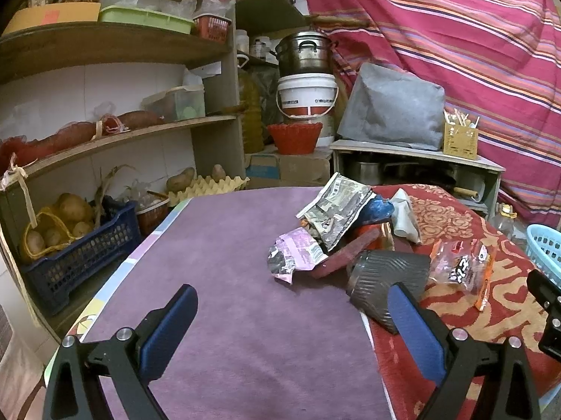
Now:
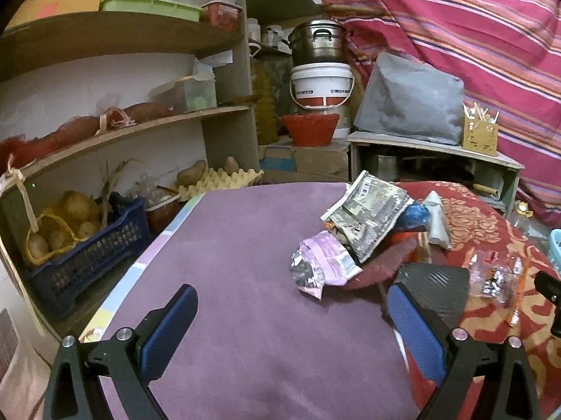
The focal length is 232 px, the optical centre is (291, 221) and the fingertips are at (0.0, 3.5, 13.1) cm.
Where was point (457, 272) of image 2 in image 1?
[418, 258]
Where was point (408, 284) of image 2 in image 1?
[369, 267]
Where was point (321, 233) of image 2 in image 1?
[296, 229]
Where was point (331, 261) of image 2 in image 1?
[302, 250]
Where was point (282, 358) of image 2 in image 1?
[261, 343]
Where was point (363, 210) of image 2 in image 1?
[332, 206]
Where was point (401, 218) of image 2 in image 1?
[366, 212]
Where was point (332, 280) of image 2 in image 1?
[302, 267]
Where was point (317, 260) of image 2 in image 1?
[289, 250]
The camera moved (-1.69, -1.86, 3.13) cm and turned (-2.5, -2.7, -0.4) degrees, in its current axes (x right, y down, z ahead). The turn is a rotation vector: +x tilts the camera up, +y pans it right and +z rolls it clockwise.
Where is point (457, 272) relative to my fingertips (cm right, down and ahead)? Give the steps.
Same point in image 1: (418, 258)
Lens distortion: too large to triangulate
Estimated depth ≈ 17.4 cm
Right of the camera ≈ 15.7 cm
Down from the camera ≈ 4.8 cm
From the fingertips = (right, down, depth) - fingertips = (15.7, 4.8, 17.4) - (0.0, 3.5, 13.1) = (15.7, 1.3, 4.3) cm
Between the fingers? no
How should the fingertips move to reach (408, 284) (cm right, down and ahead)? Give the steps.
Same point in image 1: (369, 267)
Lens distortion: too large to triangulate
Estimated depth ≈ 17.5 cm
Right of the camera ≈ 10.0 cm
Down from the camera ≈ 5.4 cm
From the fingertips = (right, down, depth) - fingertips = (10.0, 5.4, 17.5) - (0.0, 3.5, 13.1) = (10.0, 1.9, 4.4) cm
Between the fingers? no
